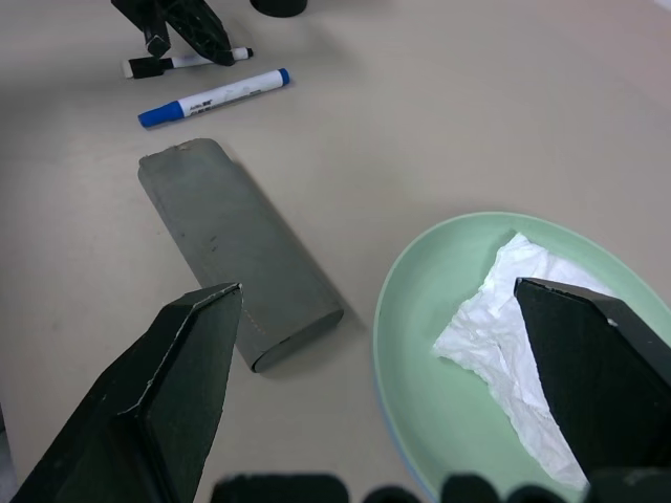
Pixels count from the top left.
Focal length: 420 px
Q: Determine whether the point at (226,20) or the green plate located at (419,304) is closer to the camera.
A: The green plate located at (419,304)
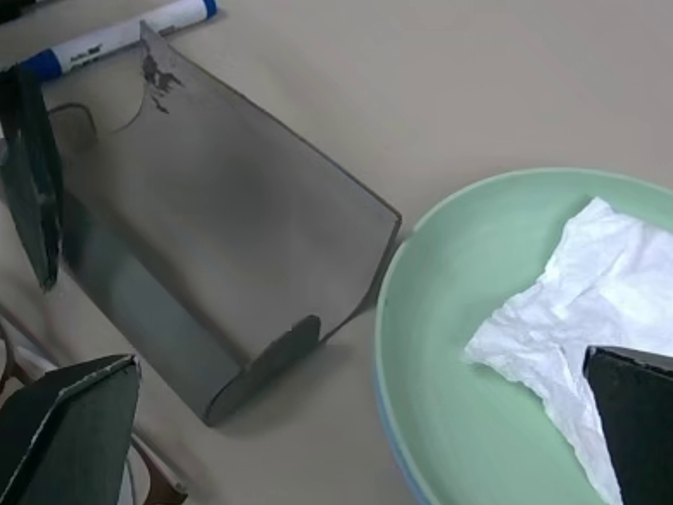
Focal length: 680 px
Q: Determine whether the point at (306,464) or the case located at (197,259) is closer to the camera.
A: The point at (306,464)
